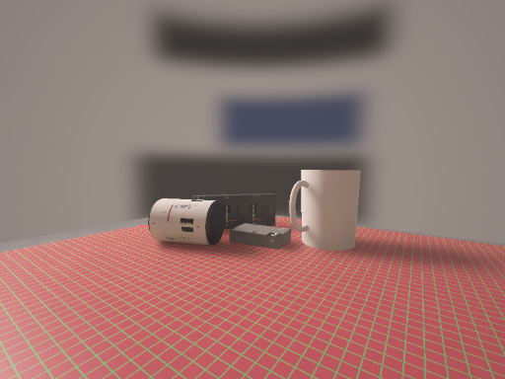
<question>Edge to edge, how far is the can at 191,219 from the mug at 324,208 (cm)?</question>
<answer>11.6 centimetres</answer>
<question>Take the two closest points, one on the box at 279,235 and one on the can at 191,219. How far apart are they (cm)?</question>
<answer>1.2 centimetres</answer>
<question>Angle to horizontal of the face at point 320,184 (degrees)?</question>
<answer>89°</answer>
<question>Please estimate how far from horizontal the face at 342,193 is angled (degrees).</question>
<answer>88°</answer>
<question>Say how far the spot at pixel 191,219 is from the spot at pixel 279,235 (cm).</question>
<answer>14.1 centimetres</answer>
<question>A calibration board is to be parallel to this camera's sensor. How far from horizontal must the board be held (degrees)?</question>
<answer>85°</answer>
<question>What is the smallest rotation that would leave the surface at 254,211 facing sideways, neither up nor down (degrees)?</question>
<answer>0°</answer>
